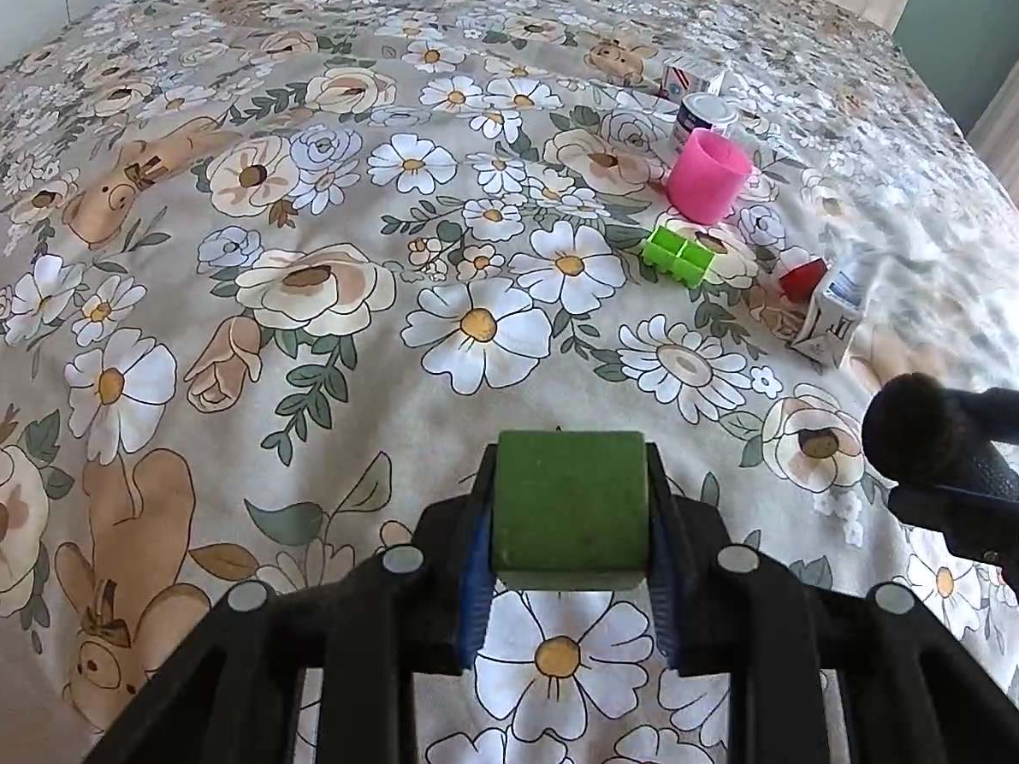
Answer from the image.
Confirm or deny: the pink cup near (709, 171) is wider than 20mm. Yes.
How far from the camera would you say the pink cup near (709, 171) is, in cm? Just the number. 36.6
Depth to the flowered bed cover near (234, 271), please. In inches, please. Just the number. 10.1
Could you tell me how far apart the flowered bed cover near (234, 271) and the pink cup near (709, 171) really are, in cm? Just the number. 32.7
